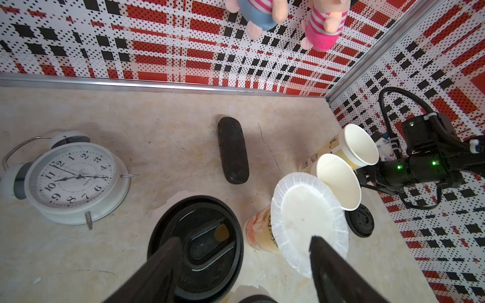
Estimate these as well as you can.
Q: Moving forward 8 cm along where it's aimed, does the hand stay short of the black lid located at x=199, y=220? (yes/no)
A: no
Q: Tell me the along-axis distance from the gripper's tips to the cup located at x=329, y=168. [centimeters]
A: 20.8 cm
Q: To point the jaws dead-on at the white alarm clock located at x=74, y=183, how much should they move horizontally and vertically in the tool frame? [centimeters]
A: left by 24.9 cm, then down by 6.6 cm
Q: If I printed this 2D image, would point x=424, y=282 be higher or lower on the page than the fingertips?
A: lower
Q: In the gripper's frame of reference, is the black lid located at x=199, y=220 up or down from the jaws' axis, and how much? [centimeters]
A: down by 3.9 cm
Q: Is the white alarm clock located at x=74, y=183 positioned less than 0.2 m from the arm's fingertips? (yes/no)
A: no
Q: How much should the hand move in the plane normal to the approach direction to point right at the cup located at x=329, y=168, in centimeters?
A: right by 15.8 cm, then down by 8.7 cm
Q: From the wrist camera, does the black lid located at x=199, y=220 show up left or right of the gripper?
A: left
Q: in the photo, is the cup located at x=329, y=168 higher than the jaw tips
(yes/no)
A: yes
